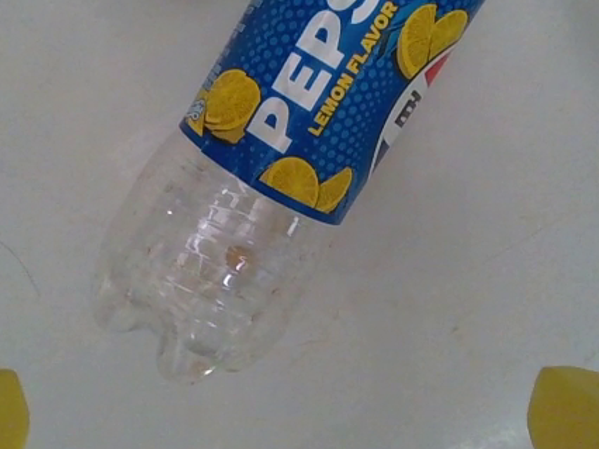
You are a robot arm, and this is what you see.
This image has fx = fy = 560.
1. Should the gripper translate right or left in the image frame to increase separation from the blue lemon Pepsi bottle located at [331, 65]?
left
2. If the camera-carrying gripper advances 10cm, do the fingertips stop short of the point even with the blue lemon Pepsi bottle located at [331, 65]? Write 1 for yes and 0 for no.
0
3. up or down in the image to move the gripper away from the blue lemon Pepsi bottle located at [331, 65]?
down
